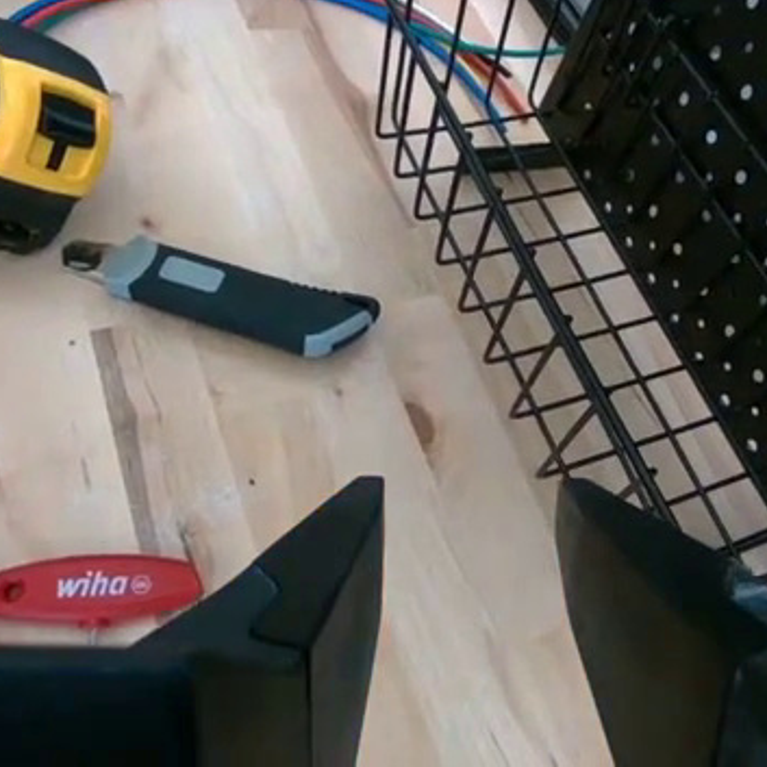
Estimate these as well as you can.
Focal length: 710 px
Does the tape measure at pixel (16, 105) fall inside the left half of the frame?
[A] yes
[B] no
[A] yes

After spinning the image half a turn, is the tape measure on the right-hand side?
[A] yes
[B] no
[A] yes

